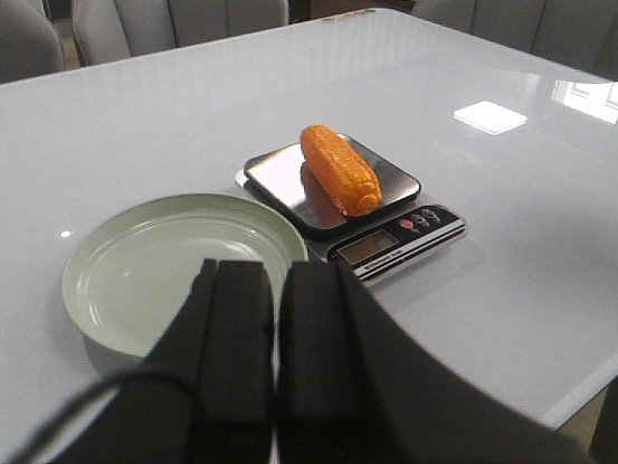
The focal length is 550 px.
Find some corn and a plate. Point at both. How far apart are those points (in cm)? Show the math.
Corn: pixel (345, 176), depth ≈ 47.8 cm
Plate: pixel (126, 282), depth ≈ 45.9 cm
Gap across the image ≈ 20.5 cm
Depth gap = 47.8 - 45.9 = 1.9 cm
Straight-line distance = √(gap across the image² + depth gap²) = √(20.5² + 1.9²) = 20.6 cm
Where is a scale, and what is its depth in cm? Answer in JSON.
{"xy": [384, 240], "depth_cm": 48.4}
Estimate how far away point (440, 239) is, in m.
0.488
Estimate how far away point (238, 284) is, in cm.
10.1
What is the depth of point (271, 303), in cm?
10.0
